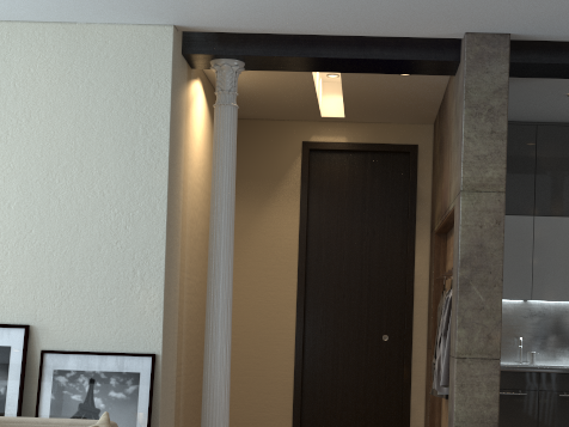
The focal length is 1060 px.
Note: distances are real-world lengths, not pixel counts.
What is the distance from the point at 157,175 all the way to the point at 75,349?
1.17 metres

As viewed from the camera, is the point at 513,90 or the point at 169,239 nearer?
the point at 169,239

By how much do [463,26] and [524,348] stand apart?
12.6 ft

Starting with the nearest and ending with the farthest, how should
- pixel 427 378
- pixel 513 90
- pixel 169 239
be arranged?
pixel 169 239 → pixel 513 90 → pixel 427 378

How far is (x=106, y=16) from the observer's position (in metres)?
6.53

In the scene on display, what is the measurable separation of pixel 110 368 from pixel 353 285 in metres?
3.43

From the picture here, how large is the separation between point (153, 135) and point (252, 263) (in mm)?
3002

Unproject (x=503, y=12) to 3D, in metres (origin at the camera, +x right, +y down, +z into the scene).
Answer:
(1.25, -1.13, 6.08)

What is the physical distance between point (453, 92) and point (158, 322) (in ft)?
8.39

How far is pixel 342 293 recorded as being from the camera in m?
9.40

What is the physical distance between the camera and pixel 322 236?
9469 mm

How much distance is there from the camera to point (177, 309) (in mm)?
6933

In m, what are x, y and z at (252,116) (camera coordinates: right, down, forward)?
(-0.27, -0.84, 9.43)

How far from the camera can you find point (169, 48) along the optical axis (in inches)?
261

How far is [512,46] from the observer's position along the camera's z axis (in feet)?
22.2

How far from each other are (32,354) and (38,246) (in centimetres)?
66

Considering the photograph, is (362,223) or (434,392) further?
(362,223)

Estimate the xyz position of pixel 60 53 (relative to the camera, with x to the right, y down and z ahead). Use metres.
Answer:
(-1.37, -0.97, 6.68)

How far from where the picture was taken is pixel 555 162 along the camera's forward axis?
906 centimetres

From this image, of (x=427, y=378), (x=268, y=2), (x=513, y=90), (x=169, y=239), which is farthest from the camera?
(x=427, y=378)

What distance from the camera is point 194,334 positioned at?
763cm

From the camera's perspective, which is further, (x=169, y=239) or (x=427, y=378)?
(x=427, y=378)

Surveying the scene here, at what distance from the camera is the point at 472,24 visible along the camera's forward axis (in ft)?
20.8
